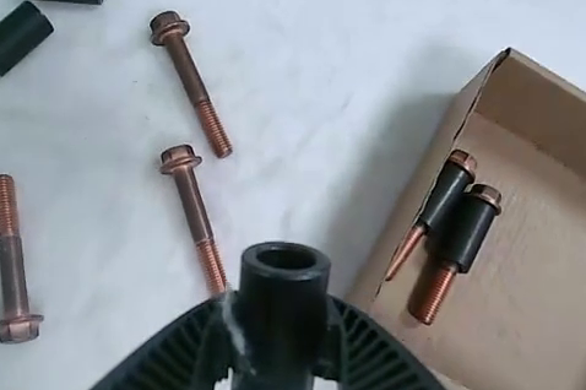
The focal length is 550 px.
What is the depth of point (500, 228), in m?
0.30
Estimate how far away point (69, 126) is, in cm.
26.8
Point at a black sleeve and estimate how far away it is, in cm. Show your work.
Location: (281, 358)
Opposite edges: (228, 327), (324, 338)
Size in the image = sqrt((324 - 228)^2 + (338 - 327)^2) = 97 px
Real size ≈ 2.2 cm
Distance from the camera = focal length * real size / size in the image = 550 * 2.2 / 97 = 12.5 cm
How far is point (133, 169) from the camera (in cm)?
27.1
